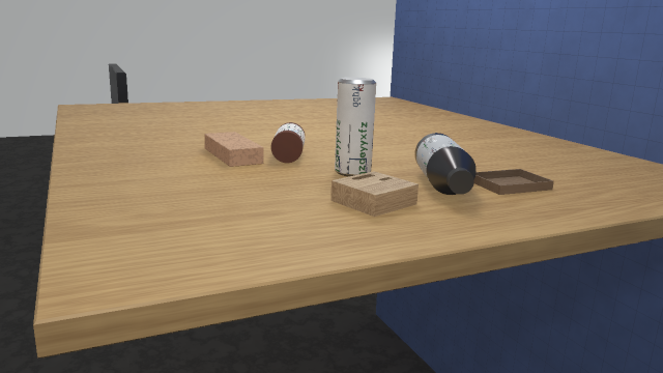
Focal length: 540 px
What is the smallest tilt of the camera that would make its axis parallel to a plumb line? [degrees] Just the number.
74
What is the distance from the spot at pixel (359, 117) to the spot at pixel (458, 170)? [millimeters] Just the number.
165
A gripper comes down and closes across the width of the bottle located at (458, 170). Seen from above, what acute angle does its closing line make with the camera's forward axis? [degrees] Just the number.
89
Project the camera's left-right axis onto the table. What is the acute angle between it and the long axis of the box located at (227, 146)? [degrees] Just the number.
61
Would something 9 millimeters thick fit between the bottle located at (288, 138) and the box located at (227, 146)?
Yes.
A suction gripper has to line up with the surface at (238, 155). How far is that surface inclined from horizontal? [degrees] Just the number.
90
